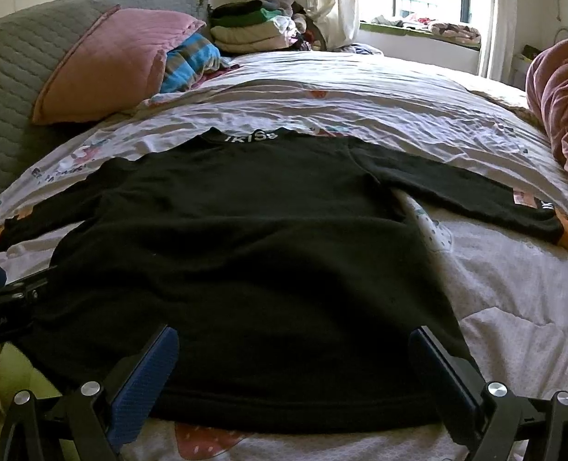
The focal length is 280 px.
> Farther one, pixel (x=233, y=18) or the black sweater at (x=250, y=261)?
pixel (x=233, y=18)
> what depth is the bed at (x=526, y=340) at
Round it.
16 cm
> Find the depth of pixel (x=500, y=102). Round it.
76 cm
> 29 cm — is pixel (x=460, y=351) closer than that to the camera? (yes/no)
yes
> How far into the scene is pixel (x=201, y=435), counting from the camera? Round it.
14 cm
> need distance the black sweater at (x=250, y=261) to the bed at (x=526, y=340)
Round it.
25 cm
